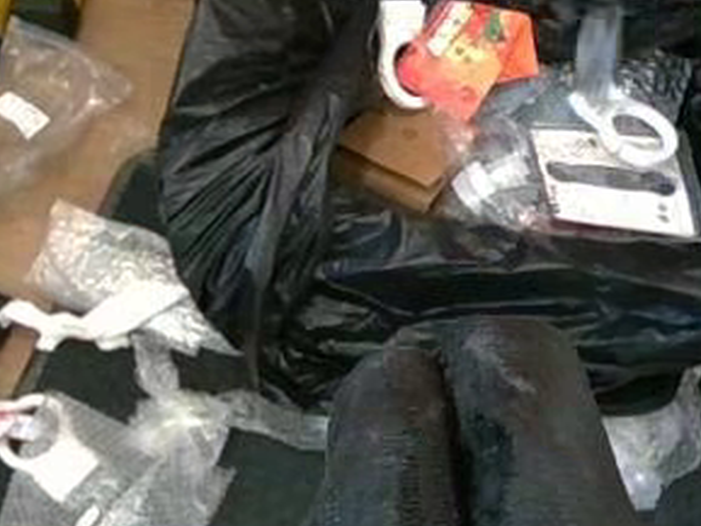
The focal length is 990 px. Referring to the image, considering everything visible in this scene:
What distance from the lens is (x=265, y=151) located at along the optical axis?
0.684m

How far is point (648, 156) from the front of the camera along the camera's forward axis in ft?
2.512

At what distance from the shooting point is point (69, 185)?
91.1 centimetres

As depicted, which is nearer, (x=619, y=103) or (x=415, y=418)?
(x=415, y=418)

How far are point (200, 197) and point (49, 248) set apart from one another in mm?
256

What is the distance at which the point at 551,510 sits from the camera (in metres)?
0.067

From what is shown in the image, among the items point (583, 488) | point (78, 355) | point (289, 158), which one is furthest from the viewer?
point (78, 355)

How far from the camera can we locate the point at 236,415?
2.678ft

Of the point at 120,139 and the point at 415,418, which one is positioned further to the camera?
the point at 120,139

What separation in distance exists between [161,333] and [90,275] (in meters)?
0.084

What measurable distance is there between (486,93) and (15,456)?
473mm

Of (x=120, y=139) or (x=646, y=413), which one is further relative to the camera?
(x=120, y=139)

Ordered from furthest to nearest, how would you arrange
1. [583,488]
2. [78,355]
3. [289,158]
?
[78,355]
[289,158]
[583,488]

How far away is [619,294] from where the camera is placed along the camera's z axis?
70.2 centimetres

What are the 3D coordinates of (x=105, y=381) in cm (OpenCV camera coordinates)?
(-20.1, 9.7, 82.9)

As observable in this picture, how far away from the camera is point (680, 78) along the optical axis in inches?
30.95

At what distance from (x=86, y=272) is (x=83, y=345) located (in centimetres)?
6.4

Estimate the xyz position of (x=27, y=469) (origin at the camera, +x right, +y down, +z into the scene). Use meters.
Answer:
(-0.253, 0.162, 0.798)

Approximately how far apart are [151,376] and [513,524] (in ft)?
2.559

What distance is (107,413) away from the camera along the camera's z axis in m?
0.817

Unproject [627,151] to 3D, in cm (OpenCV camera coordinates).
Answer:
(21.8, -8.8, 76.7)

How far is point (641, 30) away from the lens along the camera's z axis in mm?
750

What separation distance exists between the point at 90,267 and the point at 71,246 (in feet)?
0.093
